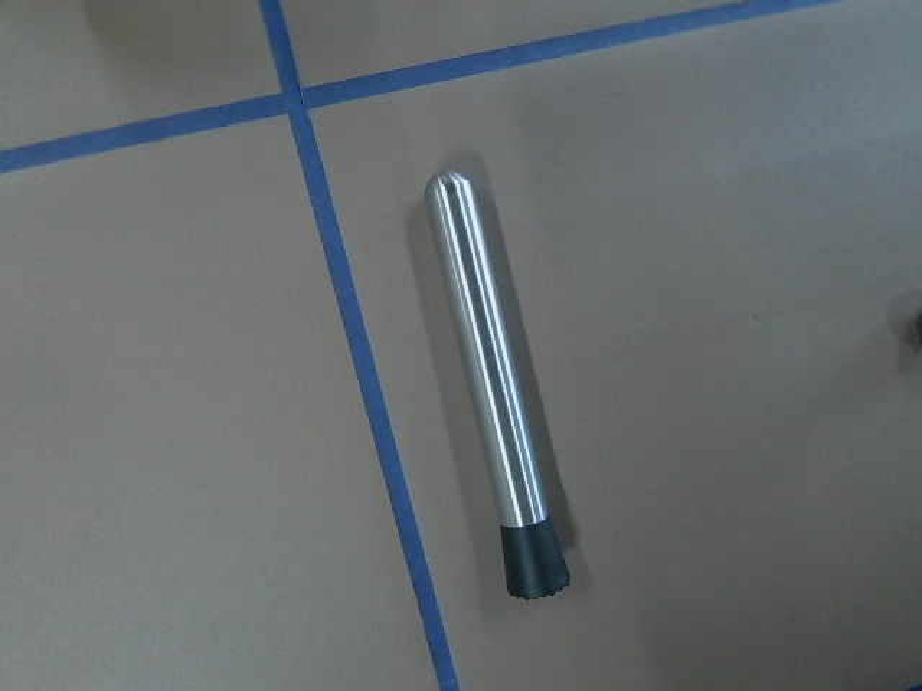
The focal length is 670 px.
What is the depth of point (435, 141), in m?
0.33
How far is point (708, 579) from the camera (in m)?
0.36
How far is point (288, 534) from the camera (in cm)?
32.8
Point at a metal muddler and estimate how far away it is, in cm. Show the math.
Location: (536, 567)
Edges: (437, 175), (541, 594)
Apparent size = √((541 − 437)² + (594 − 175)²) = 432 px
Physical size ≈ 20.6 cm
Depth = focal length × physical size / apparent size = 670 × 20.6 / 432 = 31.9 cm
